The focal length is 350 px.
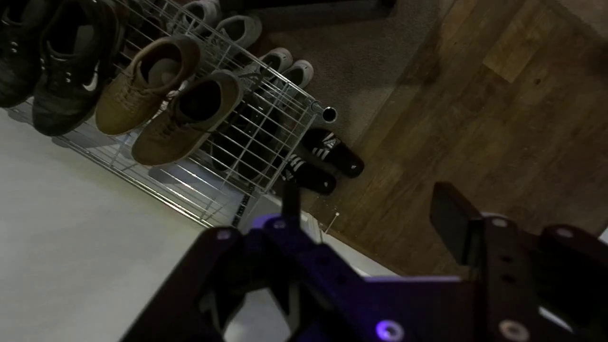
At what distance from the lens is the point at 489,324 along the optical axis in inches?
2.83

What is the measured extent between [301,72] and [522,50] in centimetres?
84.8

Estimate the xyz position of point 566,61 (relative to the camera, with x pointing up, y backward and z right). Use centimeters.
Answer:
(42.6, -134.5, 100.6)

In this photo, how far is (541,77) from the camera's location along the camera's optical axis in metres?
1.355

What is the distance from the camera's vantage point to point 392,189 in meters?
1.451

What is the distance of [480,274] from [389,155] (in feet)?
4.440

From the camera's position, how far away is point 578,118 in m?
1.401

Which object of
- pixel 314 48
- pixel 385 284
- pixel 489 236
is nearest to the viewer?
pixel 385 284

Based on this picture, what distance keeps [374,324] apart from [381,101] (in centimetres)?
135.0

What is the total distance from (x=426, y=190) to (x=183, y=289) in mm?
1467

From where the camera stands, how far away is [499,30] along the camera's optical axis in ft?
4.279

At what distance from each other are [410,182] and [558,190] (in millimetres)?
632

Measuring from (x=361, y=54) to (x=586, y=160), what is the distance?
1.038m

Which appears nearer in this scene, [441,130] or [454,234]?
[454,234]

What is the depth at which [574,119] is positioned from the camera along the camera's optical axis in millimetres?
1400

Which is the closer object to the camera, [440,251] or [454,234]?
[454,234]

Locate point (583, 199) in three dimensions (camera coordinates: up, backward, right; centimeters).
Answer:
(-11.4, -148.5, 118.0)

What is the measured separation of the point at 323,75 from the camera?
1317mm

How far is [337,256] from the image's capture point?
96 mm

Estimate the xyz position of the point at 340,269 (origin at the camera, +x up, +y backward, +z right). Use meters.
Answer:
(-0.026, -0.092, 0.009)

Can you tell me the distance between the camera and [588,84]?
1.370m

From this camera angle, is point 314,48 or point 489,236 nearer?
point 489,236

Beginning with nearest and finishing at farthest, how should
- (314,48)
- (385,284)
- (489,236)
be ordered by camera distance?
1. (385,284)
2. (489,236)
3. (314,48)
